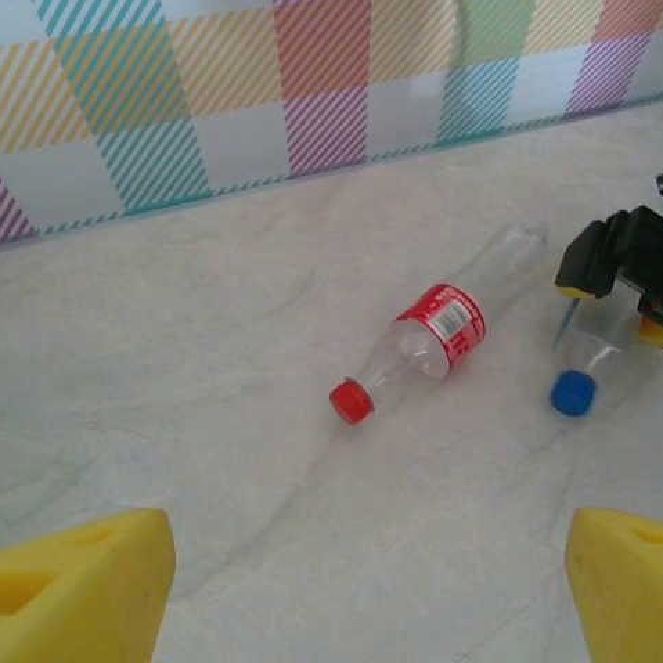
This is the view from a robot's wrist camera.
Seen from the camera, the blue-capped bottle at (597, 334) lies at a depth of 18.2 in.
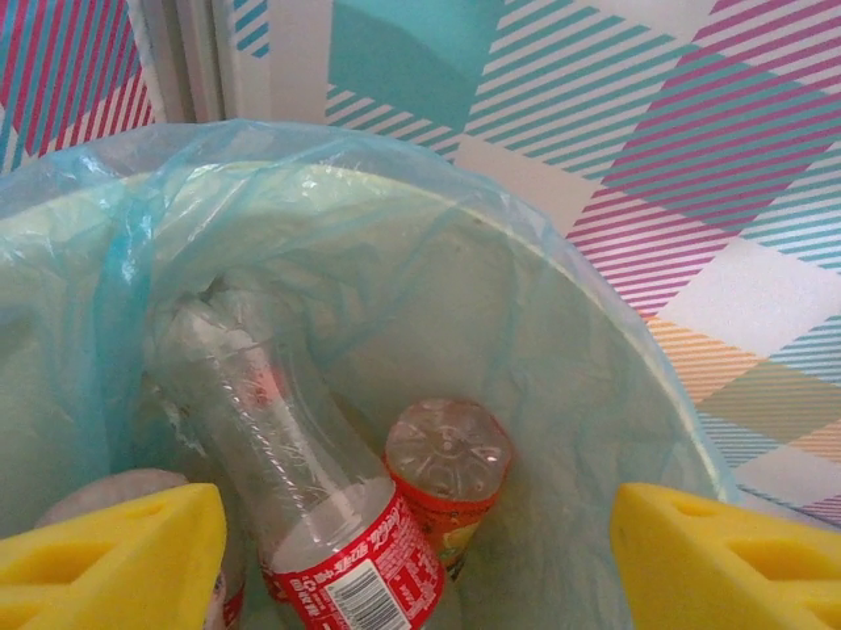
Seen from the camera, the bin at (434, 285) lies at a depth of 9.1 in.
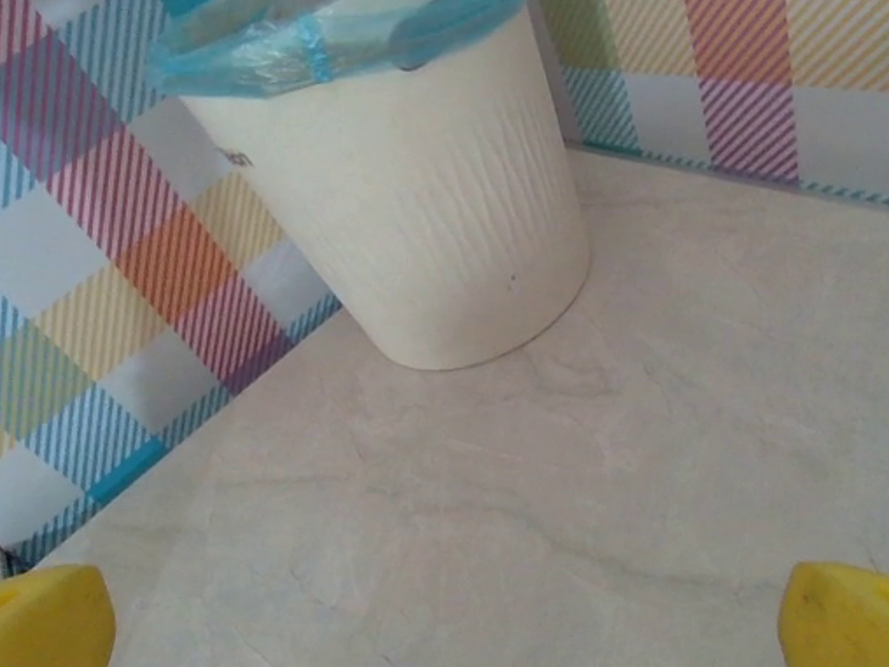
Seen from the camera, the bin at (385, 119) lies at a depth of 16.2 in.
